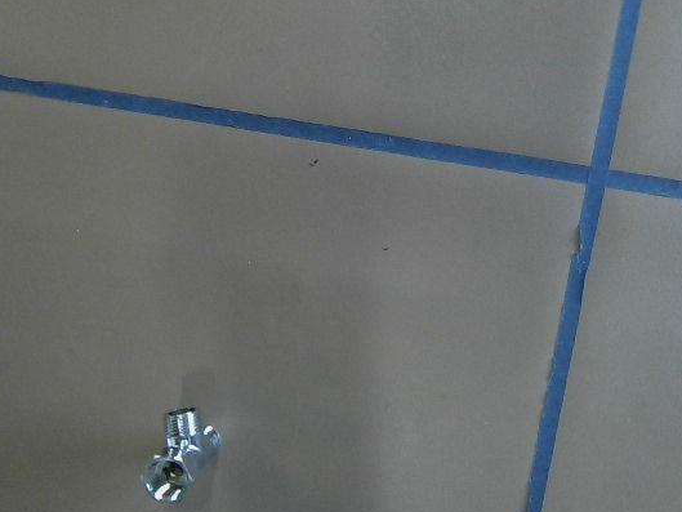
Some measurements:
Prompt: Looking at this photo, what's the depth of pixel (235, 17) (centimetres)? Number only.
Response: 34.9

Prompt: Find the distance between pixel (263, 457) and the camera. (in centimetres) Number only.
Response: 35.9

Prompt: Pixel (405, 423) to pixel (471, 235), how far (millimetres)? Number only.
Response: 117

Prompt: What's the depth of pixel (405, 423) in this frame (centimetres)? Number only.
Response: 34.9

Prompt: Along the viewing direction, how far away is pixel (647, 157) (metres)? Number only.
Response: 0.327

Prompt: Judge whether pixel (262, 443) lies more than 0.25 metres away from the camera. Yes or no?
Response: Yes

